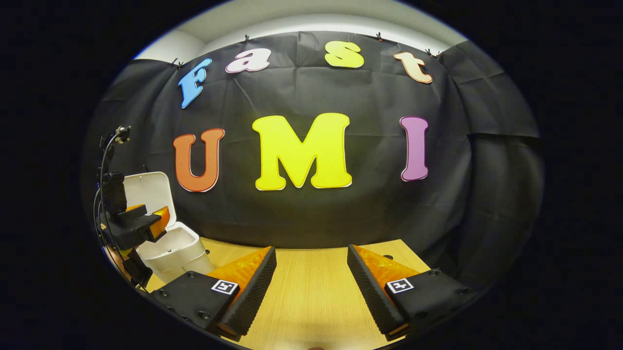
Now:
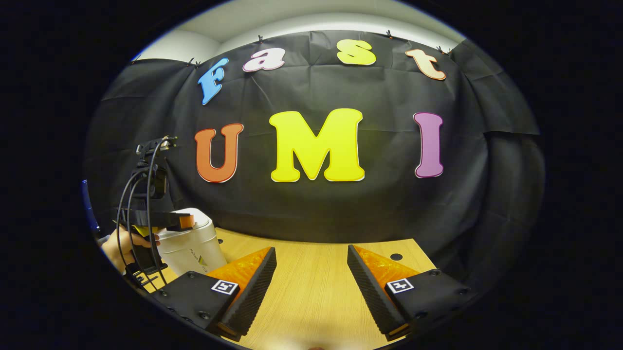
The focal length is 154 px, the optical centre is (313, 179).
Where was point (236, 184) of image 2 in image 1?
[219, 193]
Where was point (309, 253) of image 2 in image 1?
[299, 260]
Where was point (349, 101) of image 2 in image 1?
[335, 105]
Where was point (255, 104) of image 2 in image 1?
[237, 108]
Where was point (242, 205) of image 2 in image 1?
[226, 215]
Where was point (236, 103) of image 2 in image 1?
[217, 106]
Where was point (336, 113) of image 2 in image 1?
[323, 117]
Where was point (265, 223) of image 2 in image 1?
[252, 232]
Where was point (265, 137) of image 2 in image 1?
[248, 143]
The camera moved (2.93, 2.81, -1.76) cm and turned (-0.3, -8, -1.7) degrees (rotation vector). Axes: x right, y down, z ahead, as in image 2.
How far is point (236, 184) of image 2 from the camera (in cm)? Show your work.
Same point in image 1: (219, 193)
Lens distortion: too large to triangulate
Depth ≈ 63.9 cm
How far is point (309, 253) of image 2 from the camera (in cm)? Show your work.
Same point in image 1: (299, 260)
Lens distortion: too large to triangulate
Depth ≈ 60.6 cm
